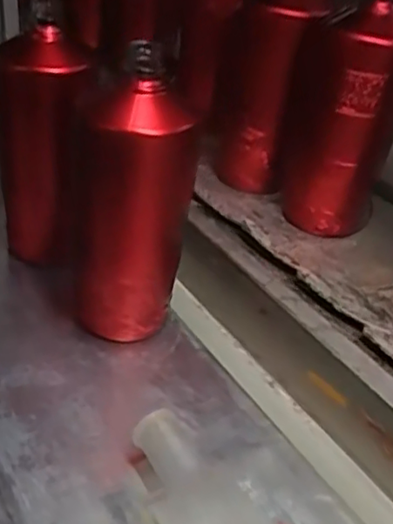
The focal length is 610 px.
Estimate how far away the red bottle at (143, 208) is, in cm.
44.7
